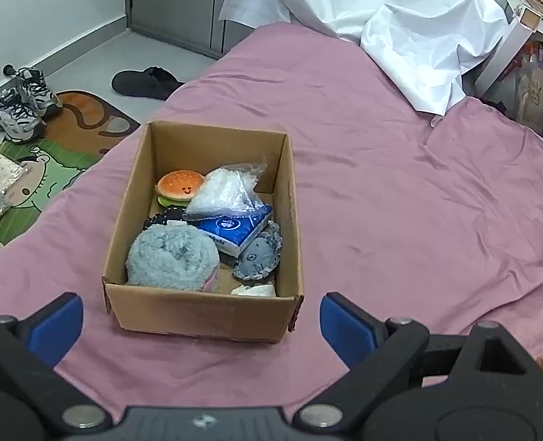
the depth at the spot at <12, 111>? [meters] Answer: The spot at <12, 111> sits about 1.022 meters away.
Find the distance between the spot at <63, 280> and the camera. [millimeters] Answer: Somewhere near 366 millimeters.
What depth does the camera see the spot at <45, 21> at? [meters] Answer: 1.184 meters, roughly.
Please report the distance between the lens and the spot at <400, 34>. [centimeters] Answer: The spot at <400, 34> sits about 79.8 centimeters away.
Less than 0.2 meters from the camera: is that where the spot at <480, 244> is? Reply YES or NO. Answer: NO.
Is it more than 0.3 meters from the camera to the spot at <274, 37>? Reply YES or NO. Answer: YES.
